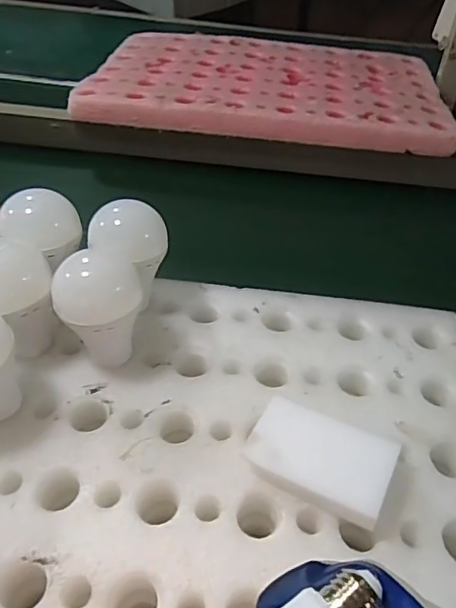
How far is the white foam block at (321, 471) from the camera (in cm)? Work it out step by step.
Edge pixels: (249, 434), (387, 490)
Real size ≈ 10.5 cm
Size in the image = √((387 - 249)² + (490 - 434)²) = 149 px
Focal length ≈ 510 px
Depth = focal length × real size / size in the image = 510 × 10.5 / 149 = 35.9 cm
